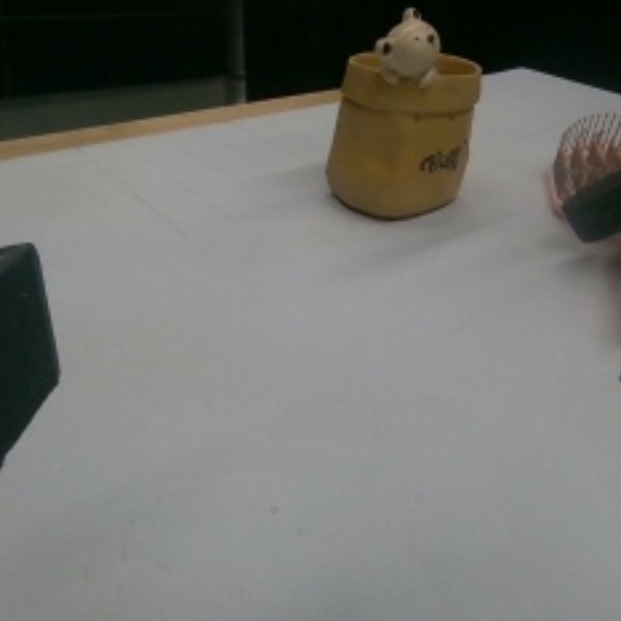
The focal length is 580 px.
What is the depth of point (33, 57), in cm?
153.5
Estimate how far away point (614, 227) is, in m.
0.285
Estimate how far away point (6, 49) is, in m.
1.484
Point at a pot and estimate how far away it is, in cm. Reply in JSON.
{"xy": [401, 134], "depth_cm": 30.6}
